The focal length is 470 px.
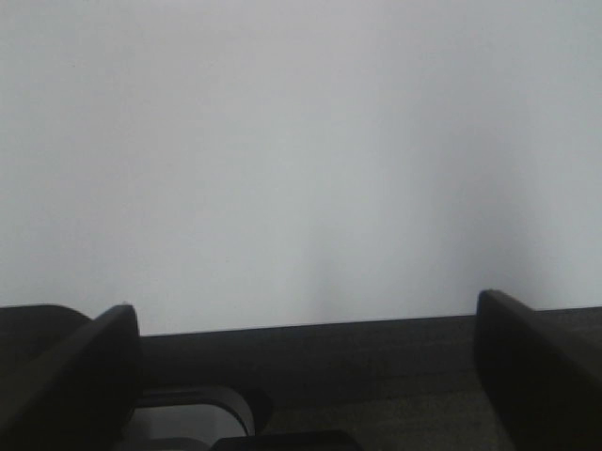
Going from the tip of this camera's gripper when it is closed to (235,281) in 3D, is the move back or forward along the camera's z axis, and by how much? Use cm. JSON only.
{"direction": "forward", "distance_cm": 19.5}

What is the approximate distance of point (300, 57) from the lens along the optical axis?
337 mm

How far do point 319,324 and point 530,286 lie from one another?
14.4cm

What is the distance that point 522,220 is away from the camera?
0.32 metres

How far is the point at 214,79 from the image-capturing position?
1.095 ft

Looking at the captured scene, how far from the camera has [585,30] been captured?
1.126 feet

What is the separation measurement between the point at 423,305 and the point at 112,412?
246 millimetres

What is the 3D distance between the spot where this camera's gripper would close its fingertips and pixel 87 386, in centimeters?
5.0

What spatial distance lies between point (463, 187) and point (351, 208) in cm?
7.9

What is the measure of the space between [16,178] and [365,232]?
24.0 centimetres

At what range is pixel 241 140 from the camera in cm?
32.8

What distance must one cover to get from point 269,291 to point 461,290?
128 mm

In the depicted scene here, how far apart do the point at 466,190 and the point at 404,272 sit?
0.235 feet

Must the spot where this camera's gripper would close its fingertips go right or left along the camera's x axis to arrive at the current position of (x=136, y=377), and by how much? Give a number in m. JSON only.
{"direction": "left", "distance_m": 0.040}

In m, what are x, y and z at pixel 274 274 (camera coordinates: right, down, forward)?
(-0.018, 0.044, 0.316)

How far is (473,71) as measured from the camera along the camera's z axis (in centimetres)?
33.8

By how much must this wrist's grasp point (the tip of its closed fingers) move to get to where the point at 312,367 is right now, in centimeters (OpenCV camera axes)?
(0.9, 9.7, 26.2)

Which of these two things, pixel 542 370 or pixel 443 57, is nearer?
pixel 542 370

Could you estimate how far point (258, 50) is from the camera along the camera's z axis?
337 mm

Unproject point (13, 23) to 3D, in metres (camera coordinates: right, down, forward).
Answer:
(-0.204, -0.132, 0.337)

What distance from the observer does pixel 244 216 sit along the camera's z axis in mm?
321

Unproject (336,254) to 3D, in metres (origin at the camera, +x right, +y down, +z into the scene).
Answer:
(0.024, 0.030, 0.319)

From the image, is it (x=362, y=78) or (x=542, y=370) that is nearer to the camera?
(x=542, y=370)

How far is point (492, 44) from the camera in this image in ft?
1.12
